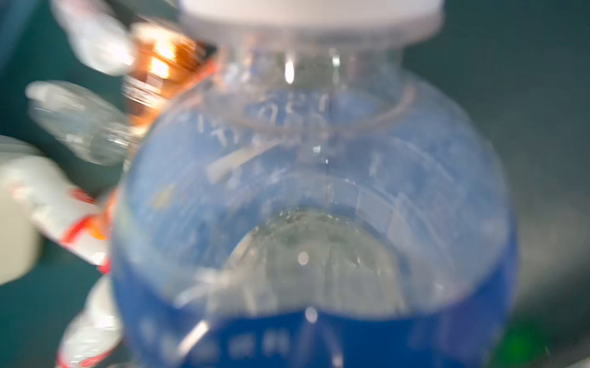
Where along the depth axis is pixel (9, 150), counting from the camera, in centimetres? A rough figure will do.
Close to 42 cm.
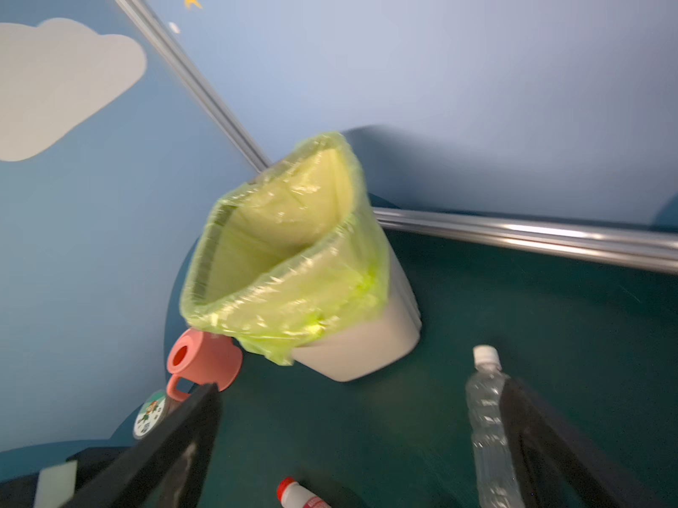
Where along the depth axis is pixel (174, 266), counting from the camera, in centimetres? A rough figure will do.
Close to 70 cm.
